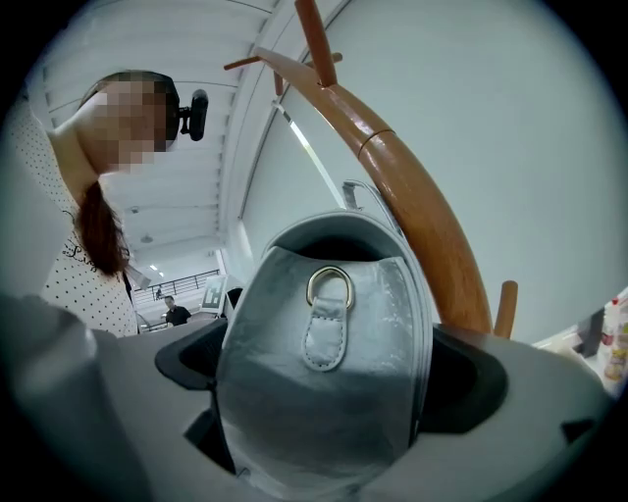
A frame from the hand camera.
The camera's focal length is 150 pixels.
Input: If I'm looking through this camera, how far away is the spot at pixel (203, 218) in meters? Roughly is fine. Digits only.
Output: 2.2
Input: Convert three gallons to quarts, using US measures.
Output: Three US gallons equal 12 quarts.
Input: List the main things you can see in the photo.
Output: Grey bag, wooden stand with pegs, two people, railing
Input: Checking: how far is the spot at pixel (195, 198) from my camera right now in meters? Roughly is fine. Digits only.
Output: 1.8
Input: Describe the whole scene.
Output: A gripper is around a shiny grey bag, with a curved-looking wooden stand with pegs behind it against a pale wall. On the left, a person in a white dotted top with a dark ponytail wears a head-mounted device. Another person in dark clothes is in the background near a railing, under a white ceiling.
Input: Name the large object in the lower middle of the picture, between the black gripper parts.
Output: It is a shiny grey bag with a gold-coloured metal ring on a stitched tab.
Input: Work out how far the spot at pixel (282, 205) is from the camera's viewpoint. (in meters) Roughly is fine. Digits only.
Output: 1.1
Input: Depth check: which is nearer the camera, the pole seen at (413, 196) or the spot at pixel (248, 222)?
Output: pole seen at (413, 196)
